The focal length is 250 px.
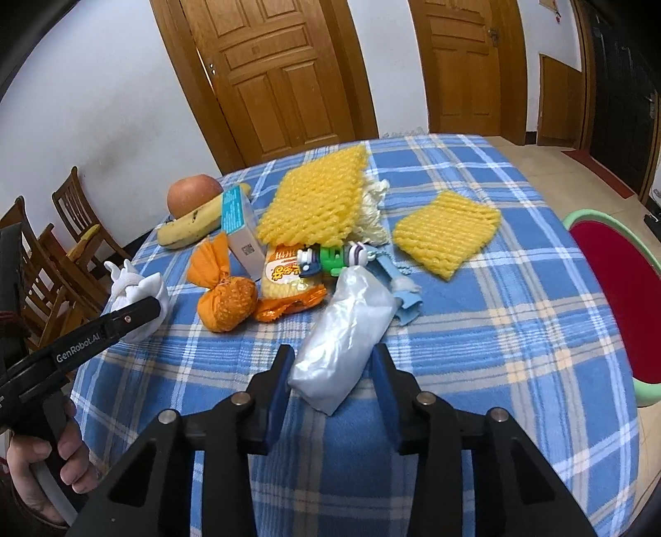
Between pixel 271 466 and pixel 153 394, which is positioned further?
pixel 153 394

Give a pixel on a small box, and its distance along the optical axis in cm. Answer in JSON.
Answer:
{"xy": [242, 229], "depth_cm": 16.7}

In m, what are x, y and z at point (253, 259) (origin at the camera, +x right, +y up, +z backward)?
(-0.059, 0.021, -0.186)

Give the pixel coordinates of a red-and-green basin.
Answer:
(620, 289)

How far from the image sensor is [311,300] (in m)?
0.161

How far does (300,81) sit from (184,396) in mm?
1714

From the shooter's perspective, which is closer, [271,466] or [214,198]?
[271,466]

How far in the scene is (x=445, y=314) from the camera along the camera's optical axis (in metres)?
0.144

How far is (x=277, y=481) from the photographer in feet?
0.340

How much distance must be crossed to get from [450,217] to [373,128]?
57.33 inches

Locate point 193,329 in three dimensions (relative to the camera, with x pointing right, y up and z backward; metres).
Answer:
(-0.113, -0.034, -0.185)

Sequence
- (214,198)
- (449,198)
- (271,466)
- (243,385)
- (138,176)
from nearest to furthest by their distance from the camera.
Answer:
(271,466) < (243,385) < (449,198) < (214,198) < (138,176)

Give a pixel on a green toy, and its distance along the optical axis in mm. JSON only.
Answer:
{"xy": [334, 256], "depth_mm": 153}

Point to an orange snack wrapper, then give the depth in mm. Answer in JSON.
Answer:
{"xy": [288, 284], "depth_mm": 162}

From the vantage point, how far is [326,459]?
10.9cm

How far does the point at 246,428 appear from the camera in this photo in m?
0.067

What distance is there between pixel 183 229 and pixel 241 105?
1.540 meters

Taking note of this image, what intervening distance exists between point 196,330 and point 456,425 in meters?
0.192

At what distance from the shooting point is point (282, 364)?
0.101 m

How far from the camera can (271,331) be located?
0.549 feet

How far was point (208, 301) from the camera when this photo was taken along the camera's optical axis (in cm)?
16.9

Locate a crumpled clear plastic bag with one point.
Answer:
(347, 330)
